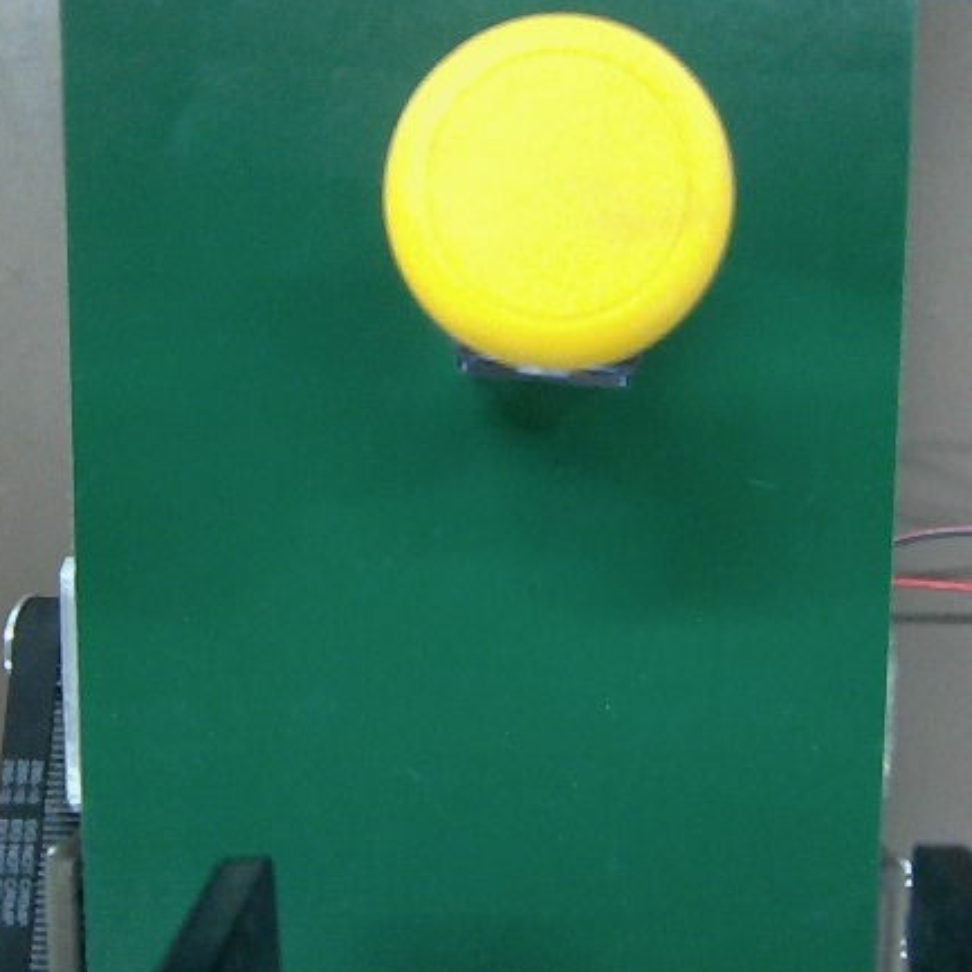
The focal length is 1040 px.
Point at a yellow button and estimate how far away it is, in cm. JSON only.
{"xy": [560, 189], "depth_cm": 12.9}
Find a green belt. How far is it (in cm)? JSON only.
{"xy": [463, 703], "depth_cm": 19.1}
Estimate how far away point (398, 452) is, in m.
0.186
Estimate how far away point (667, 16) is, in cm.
17.8
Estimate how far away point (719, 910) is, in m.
0.193
